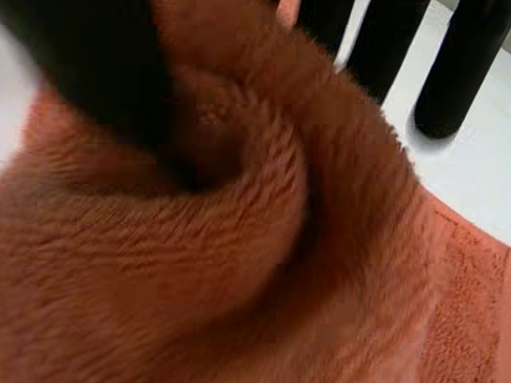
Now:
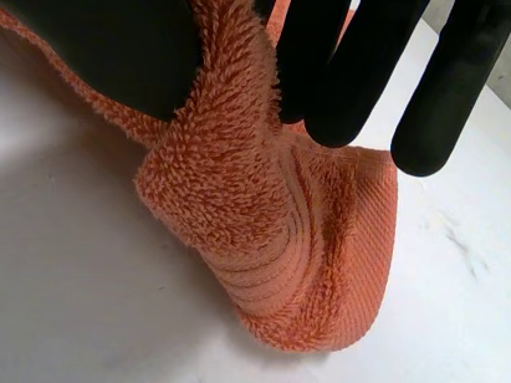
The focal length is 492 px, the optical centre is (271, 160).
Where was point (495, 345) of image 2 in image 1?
out of view
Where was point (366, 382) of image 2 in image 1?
out of view
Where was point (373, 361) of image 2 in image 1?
out of view
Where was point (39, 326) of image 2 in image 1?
out of view
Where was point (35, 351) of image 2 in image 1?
out of view
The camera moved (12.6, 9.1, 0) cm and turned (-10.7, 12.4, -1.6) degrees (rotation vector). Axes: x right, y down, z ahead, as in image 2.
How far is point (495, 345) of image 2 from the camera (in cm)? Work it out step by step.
In image 1: out of view, so can't triangulate
Depth by eye ≈ 25.4 cm
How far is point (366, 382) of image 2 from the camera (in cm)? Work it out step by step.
In image 1: out of view, so can't triangulate
Depth by eye ≈ 18.5 cm
